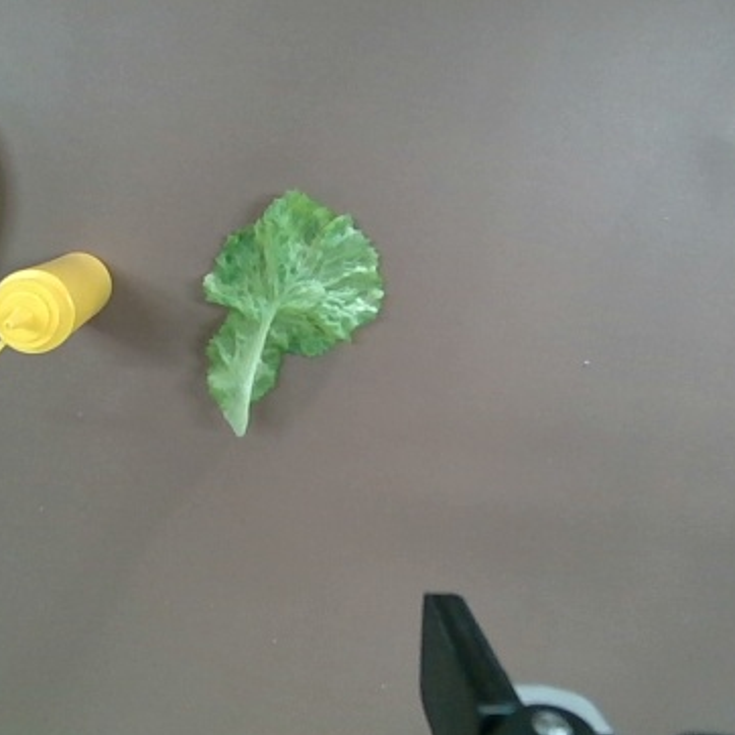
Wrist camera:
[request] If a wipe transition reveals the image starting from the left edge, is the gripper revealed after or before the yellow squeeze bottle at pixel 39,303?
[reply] After
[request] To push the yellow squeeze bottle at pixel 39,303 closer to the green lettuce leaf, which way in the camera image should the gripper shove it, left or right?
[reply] Right
